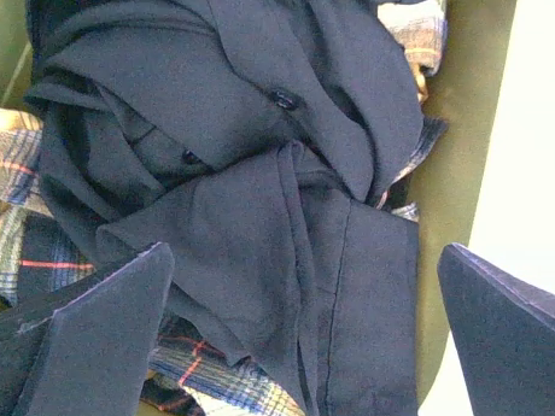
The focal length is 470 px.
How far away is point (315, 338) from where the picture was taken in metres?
0.21

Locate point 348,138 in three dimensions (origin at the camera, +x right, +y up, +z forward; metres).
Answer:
(0.032, 0.032, 0.212)

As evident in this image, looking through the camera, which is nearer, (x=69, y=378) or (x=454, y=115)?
(x=69, y=378)

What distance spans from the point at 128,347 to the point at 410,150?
0.548 feet

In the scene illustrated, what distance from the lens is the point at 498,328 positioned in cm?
9.8

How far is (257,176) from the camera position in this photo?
0.21 meters

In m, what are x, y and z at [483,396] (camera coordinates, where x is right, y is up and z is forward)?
(0.049, -0.045, 0.108)

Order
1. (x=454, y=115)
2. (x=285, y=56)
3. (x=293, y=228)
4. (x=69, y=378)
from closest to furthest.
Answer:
1. (x=69, y=378)
2. (x=285, y=56)
3. (x=293, y=228)
4. (x=454, y=115)

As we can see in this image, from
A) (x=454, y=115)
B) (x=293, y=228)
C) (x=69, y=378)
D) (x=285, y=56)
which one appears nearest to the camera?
(x=69, y=378)

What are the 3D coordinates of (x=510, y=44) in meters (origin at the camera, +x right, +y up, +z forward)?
(0.124, 0.087, 0.236)

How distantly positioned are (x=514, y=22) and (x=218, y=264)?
0.20 meters

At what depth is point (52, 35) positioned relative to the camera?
0.776ft

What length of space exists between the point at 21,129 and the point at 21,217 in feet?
0.13

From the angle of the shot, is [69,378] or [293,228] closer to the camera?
[69,378]

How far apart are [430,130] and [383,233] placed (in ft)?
0.23

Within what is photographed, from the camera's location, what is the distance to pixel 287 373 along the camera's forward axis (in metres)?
0.20

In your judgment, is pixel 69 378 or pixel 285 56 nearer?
pixel 69 378

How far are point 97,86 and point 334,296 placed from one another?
0.14 metres

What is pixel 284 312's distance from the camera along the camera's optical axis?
0.21 metres

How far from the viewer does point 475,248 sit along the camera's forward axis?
0.737 ft

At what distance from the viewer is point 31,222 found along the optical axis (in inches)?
8.47

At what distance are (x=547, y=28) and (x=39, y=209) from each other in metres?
0.47

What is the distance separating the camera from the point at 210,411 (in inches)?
8.24
